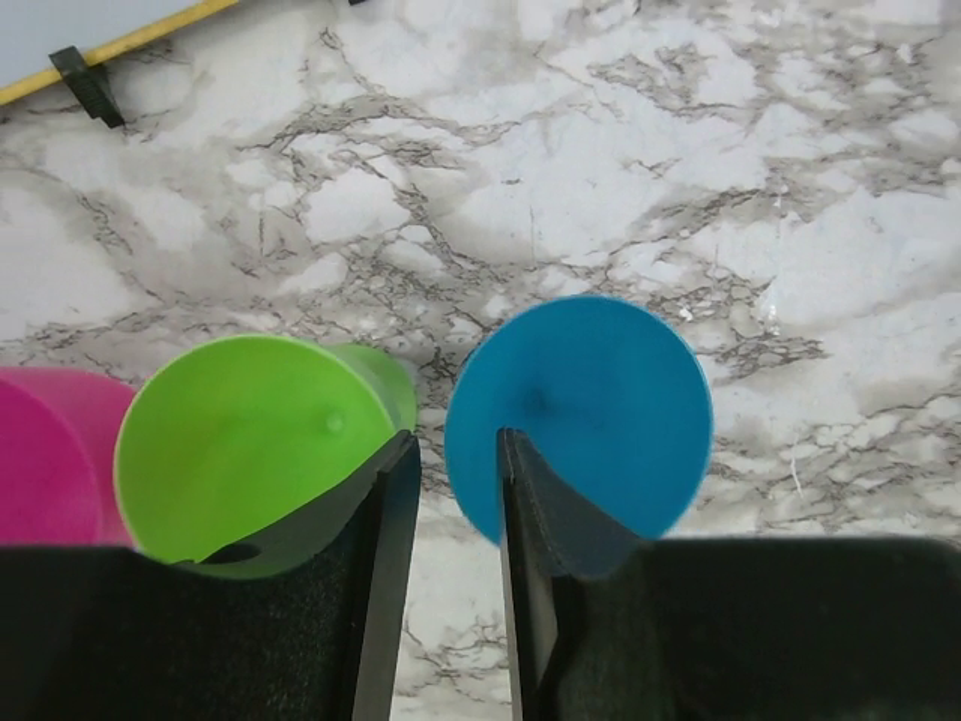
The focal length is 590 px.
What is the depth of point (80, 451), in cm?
17.0
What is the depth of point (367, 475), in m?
0.11
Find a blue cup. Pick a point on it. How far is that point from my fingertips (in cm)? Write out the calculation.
Where the fingertips would meet: at (457, 441), depth ~ 14.9 cm
Blue cup: at (589, 374), depth ~ 18.4 cm
Forward = object depth - fingertip depth = 18.4 - 14.9 = 3.5 cm
Right of the fingertips ~ 3.9 cm
Down from the fingertips ~ -1.6 cm
Distance = sqrt(forward**2 + right**2 + down**2) = sqrt(3.5**2 + 3.9**2 + (-1.6)**2) = 5.5 cm
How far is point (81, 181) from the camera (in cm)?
32.1
